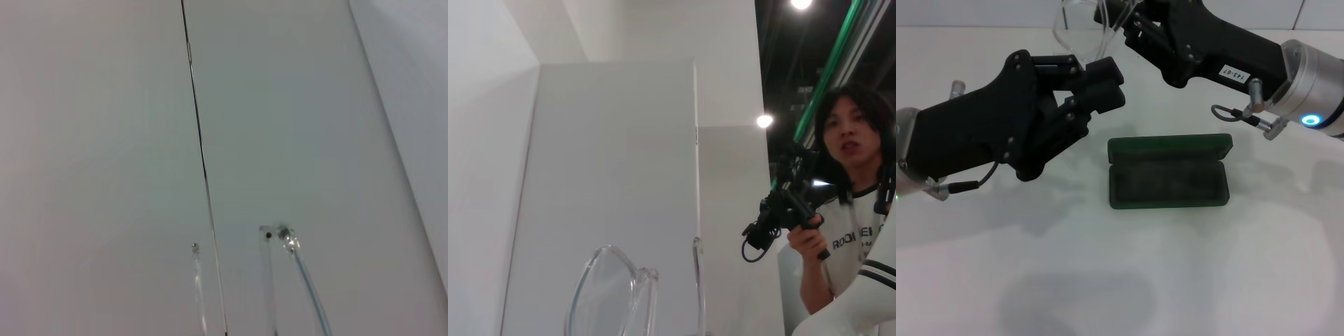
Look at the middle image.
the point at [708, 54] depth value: 250.4 centimeters
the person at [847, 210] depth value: 113.4 centimeters
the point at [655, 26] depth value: 262.3 centimeters
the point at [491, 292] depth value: 81.1 centimeters
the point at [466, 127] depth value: 74.1 centimeters
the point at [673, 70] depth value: 104.5 centimeters
